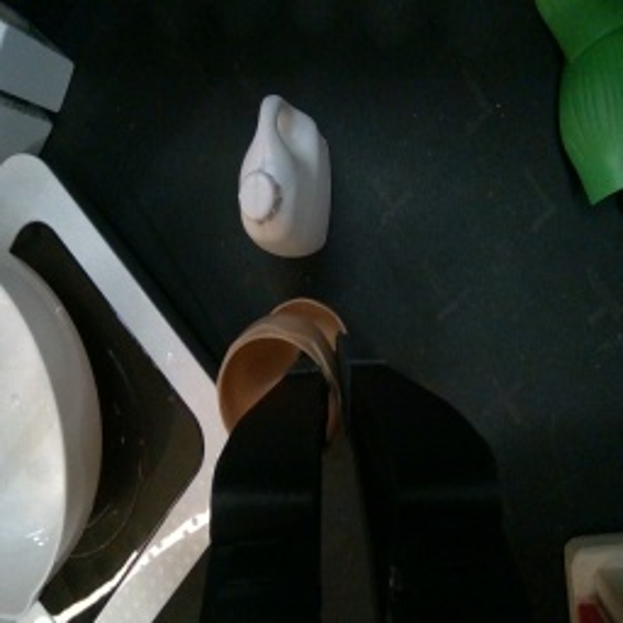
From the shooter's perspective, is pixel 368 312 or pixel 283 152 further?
pixel 368 312

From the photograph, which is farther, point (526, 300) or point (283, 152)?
point (526, 300)

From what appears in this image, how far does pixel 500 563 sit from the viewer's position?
67 millimetres

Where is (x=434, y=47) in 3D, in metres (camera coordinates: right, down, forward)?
(0.052, -0.085, 0.163)

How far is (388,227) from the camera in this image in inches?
6.78

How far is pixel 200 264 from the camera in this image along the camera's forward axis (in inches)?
7.35

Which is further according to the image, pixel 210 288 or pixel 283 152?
pixel 210 288

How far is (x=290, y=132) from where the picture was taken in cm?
12.8

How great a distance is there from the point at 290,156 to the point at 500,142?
9.7cm

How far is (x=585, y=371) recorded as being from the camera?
0.537 ft

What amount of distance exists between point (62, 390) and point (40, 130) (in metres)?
0.115

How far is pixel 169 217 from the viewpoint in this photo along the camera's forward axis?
187mm

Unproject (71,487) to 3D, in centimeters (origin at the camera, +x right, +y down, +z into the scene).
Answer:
(-8.5, 4.7, 13.4)

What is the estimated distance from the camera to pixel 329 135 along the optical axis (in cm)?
17.3

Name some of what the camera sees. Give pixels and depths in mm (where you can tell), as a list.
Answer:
- white jug (283, 178): 118 mm
- brown eggshell (283, 366)

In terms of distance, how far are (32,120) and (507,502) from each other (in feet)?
0.857

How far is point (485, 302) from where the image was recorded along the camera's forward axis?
168 millimetres

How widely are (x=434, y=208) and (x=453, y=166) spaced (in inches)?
0.61
